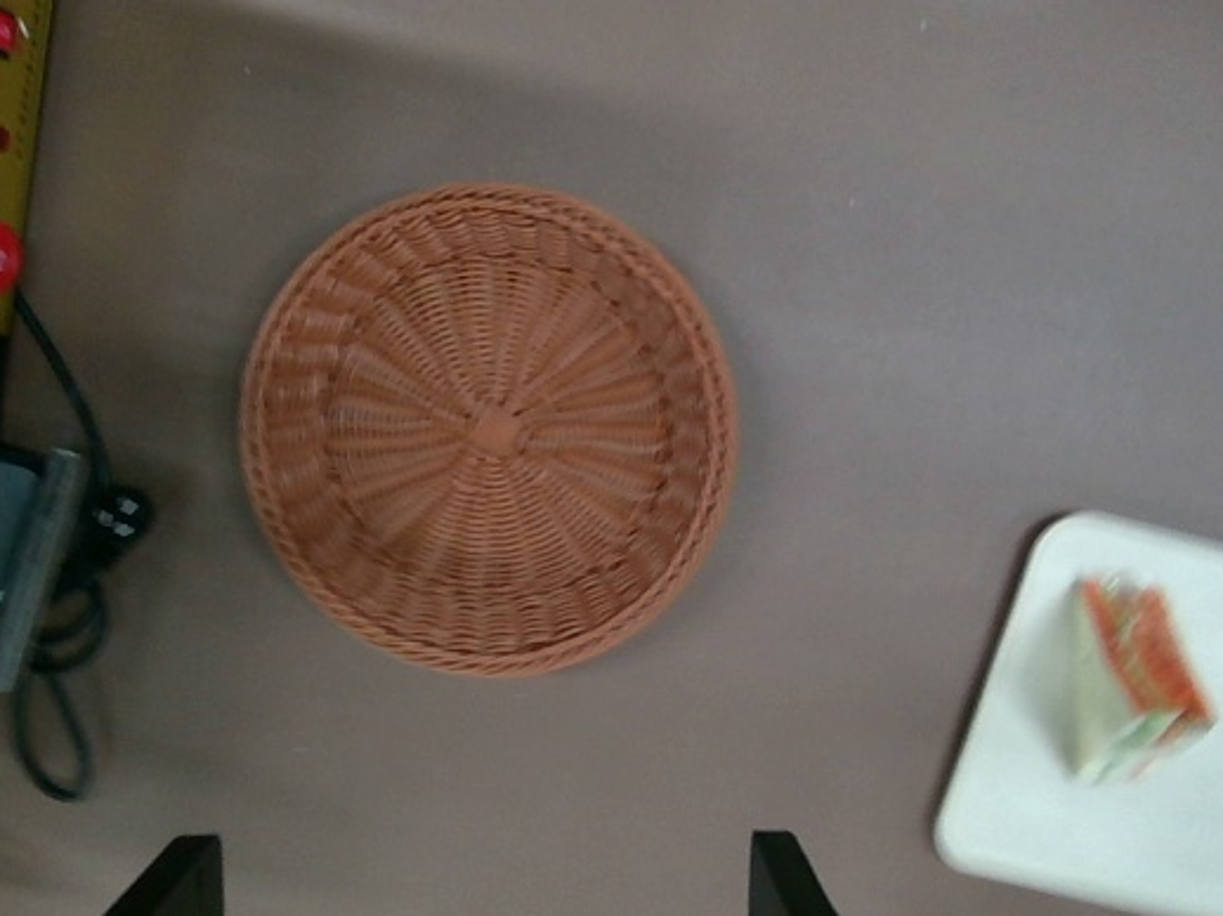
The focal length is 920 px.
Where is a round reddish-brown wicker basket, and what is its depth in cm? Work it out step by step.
Pixel: (492, 395)
Edges: (242, 429), (735, 429)
Size in pixels = 735 - 242 = 493 px
Actual size: about 29.3 cm
Distance from the camera = focal length * actual size / size in pixels = 920 * 29.3 / 493 = 54.7 cm
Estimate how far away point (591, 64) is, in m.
0.556
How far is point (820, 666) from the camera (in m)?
0.623
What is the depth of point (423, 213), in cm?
51.9
